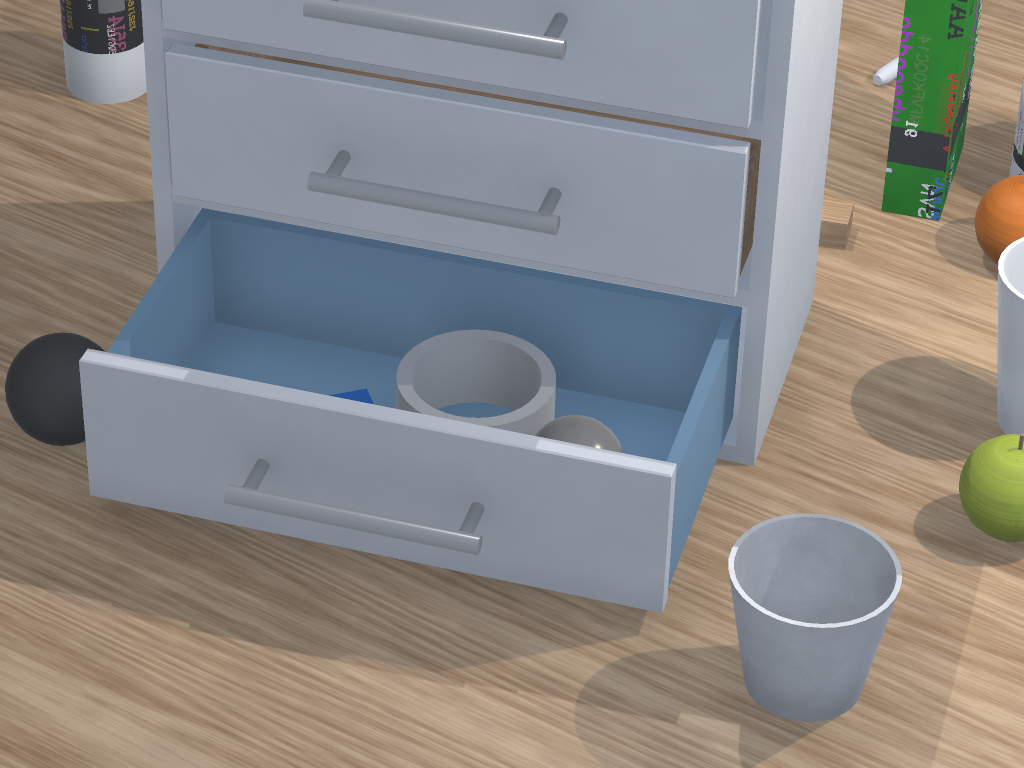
> Kindly provide the distance between the plug seen at (x=886, y=73) and the cup seen at (x=816, y=590).
They're about 58 cm apart.
> Let me know the depth of the ball seen at (x=49, y=388).
Depth: 176 cm.
> Determine the distance from the ball seen at (x=49, y=388) to the spot at pixel (x=709, y=386).
Just about 38 cm.
> Tell me the distance between the spot at pixel (x=802, y=714) and the spot at pixel (x=408, y=487).
I'd say 25 cm.
> Who's closer to the camera, the plug seen at (x=886, y=73) or the cup seen at (x=816, y=590)?
Going with the cup.
